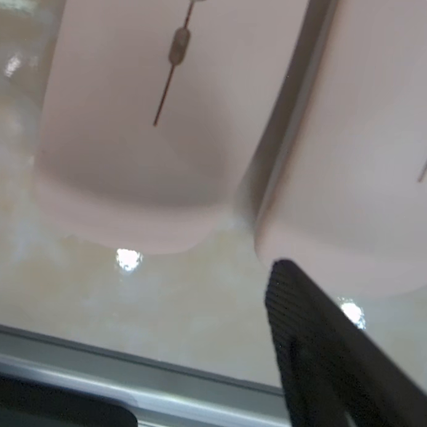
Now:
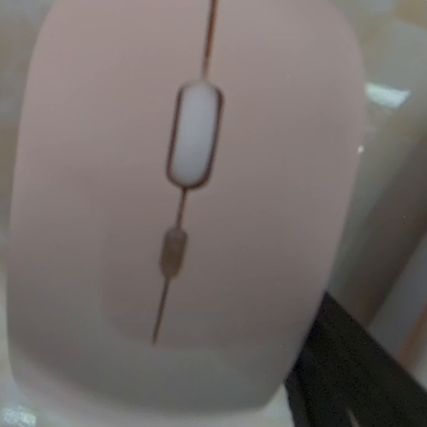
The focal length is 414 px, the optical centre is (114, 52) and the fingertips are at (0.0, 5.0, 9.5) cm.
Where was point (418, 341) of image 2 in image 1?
[304, 94]
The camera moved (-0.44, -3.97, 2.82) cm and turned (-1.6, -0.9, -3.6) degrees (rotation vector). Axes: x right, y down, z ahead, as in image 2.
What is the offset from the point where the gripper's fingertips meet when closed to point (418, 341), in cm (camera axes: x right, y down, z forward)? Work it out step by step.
Match in image 1: (304, 94)
Lens distortion: small
With the camera's turn undone = (304, 94) rotated by (1.6, 0.9, 3.6) degrees = (309, 95)
Parallax in y = 95 - 341 = -246 px
Pixels from centre = 95 - 52 = 43 px
Depth = (focal length * move down - pixels from centre * move ahead) / parallax = (414 * (-3.97) - 43 * 2.82) / (-246) = (-1643.58 - 121.26) / (-246) = -1764.84 / (-246) = 7.2 cm
Right of the camera ~ 5.3 cm
Down from the camera ~ 4.7 cm
Offset = (right, down, depth) - fingertips = (5.3, 4.7, 7.2) - (0.0, 5.0, 9.5) = (5.3, -0.3, -2.3) cm
Between the fingers? no
